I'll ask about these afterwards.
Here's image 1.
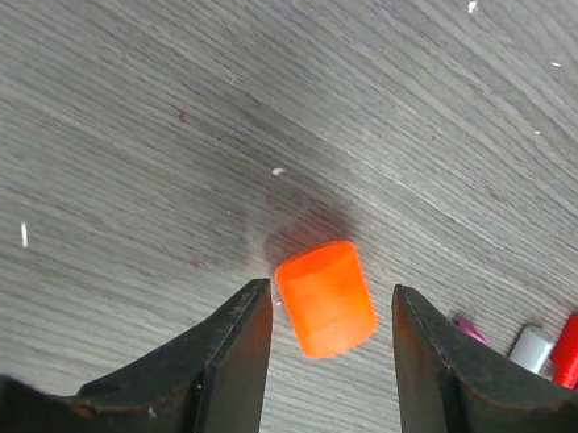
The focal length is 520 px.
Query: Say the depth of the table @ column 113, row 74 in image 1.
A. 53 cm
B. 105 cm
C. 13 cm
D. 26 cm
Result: C.
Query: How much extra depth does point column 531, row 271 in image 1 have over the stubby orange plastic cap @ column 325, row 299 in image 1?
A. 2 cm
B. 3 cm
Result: B.
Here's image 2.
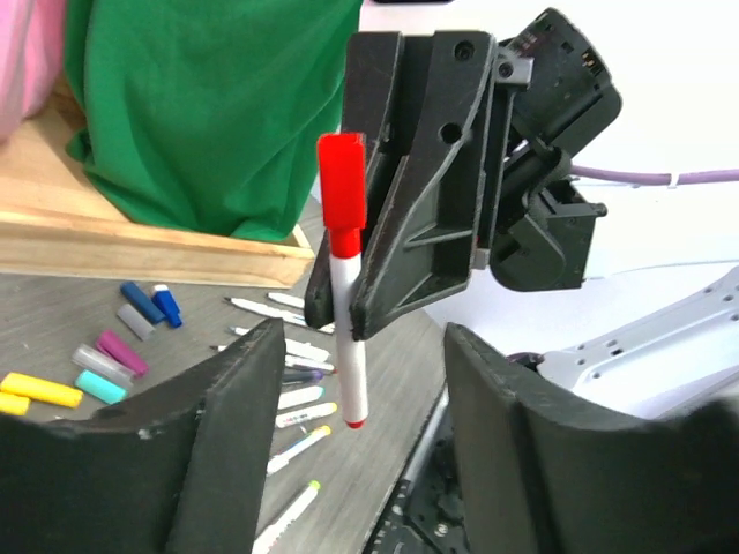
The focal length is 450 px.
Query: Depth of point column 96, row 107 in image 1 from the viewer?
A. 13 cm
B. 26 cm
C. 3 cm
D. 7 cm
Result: A.
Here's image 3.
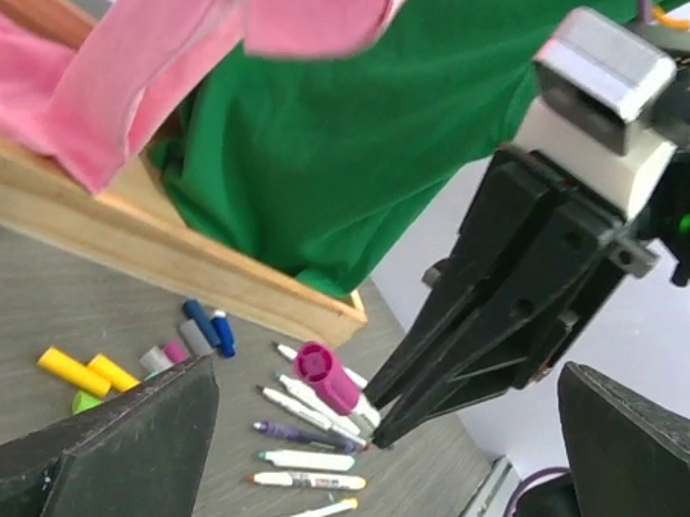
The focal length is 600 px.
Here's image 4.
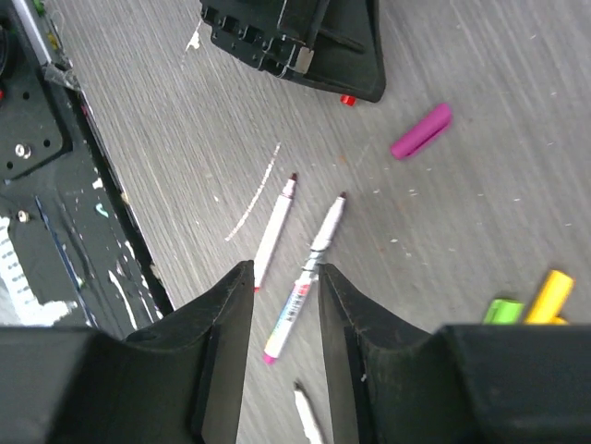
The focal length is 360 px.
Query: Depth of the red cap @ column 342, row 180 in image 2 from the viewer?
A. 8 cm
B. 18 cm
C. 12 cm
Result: C.
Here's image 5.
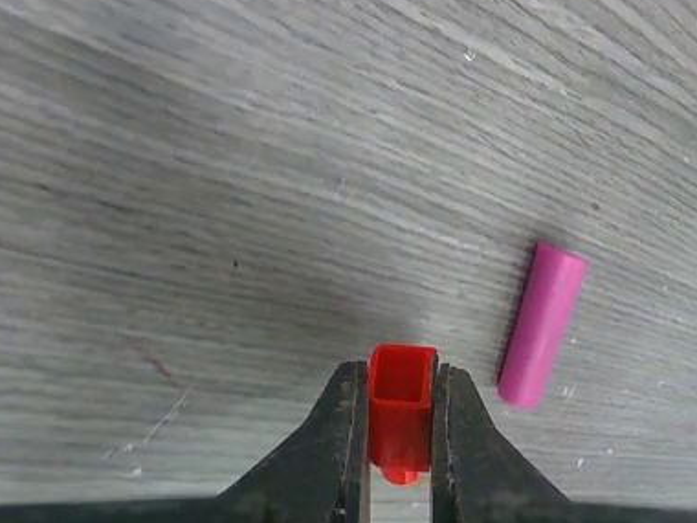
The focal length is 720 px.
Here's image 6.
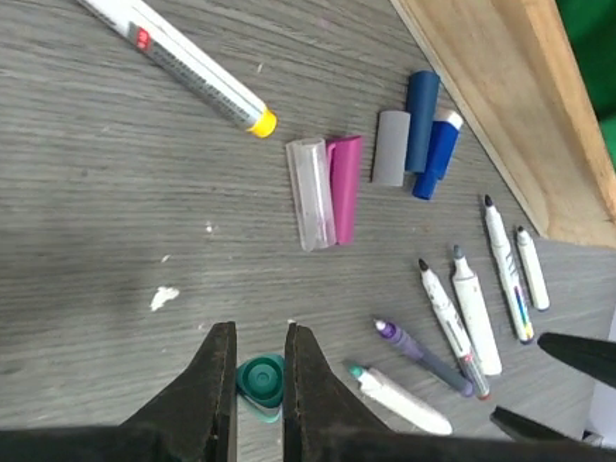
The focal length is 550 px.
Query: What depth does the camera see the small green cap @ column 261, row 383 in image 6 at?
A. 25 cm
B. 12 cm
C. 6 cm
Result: B.
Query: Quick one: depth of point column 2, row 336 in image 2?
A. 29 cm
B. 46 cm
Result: A.
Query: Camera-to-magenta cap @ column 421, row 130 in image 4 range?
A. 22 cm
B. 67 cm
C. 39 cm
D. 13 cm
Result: A.
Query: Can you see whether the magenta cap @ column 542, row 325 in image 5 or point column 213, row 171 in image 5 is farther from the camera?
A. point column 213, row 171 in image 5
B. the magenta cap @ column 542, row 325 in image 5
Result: B.
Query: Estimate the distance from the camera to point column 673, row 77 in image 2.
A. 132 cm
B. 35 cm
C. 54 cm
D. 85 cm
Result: C.
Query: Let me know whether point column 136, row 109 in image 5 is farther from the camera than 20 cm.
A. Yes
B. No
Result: B.
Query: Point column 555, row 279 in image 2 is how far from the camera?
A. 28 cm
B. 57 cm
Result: A.
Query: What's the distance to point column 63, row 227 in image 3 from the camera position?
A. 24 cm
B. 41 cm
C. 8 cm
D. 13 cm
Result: B.
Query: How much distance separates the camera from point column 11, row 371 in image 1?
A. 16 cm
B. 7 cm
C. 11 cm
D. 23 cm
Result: A.
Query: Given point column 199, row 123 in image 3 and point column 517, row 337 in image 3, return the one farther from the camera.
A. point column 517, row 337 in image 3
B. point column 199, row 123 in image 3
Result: B.
